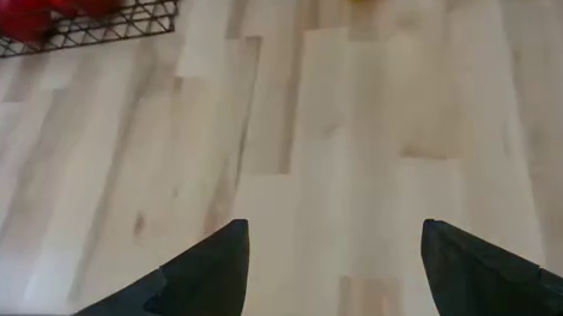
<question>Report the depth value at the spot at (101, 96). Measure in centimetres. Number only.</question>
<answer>41.7</answer>
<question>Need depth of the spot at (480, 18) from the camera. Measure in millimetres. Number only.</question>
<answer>337</answer>
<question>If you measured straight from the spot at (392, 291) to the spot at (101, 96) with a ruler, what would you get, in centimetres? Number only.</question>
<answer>34.6</answer>
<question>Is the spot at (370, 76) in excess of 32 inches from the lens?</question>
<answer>nope</answer>
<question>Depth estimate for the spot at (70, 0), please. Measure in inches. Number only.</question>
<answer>17.6</answer>
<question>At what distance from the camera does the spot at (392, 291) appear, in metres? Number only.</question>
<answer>0.255</answer>
